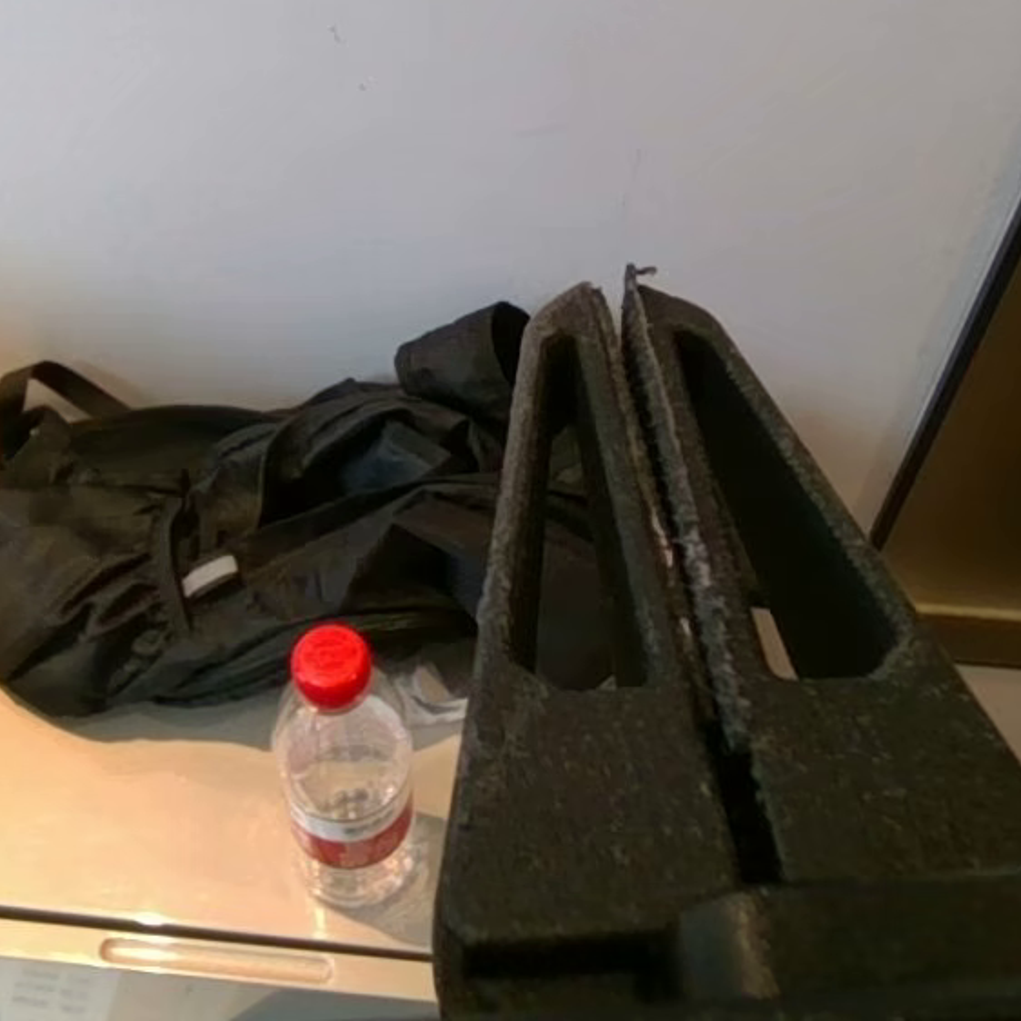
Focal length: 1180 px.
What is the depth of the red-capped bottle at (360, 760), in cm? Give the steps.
Physical size ≈ 5.8 cm
Opposite edges: (284, 777), (410, 750)
Apparent size = √((410 − 284)² + (777 − 750)²) = 129 px
Distance from the camera = focal length × physical size / apparent size = 1180 × 5.8 / 129 = 53.1 cm
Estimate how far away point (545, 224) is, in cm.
71.3
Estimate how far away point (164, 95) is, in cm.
67.4
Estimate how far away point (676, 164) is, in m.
0.671
